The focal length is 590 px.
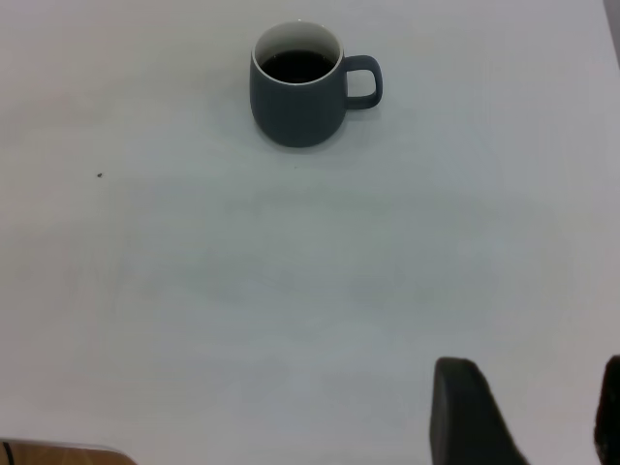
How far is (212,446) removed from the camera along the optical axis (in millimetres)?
439

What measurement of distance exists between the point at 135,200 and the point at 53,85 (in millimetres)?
171

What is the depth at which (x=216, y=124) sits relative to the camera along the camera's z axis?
59.0 centimetres

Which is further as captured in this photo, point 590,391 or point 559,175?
point 559,175

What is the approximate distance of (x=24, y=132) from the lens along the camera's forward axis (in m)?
0.579

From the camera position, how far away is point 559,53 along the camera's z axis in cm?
64.9

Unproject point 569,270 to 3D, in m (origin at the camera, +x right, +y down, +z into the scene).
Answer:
(0.231, 0.029, 0.519)

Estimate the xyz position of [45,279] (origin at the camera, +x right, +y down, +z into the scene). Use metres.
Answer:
(-0.219, 0.036, 0.502)

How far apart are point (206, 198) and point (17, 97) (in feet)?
0.757

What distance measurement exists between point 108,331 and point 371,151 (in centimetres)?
29.4

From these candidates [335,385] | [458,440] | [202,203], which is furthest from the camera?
[202,203]

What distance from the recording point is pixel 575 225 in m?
0.542

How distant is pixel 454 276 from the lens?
51.3cm

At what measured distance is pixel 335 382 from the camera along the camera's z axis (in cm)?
46.5

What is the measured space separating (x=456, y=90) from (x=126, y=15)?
1.220ft

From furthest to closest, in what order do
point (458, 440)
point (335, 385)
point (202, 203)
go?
point (202, 203) > point (335, 385) > point (458, 440)

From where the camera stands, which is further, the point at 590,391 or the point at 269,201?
the point at 269,201

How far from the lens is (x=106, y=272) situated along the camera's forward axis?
507 mm

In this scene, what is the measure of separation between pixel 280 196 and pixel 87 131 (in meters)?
0.203

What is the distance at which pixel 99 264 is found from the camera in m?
0.510

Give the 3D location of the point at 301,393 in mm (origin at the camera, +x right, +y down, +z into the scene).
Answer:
(-2, 122, 460)

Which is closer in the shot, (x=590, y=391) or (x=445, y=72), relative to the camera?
(x=590, y=391)

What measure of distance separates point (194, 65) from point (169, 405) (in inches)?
14.09
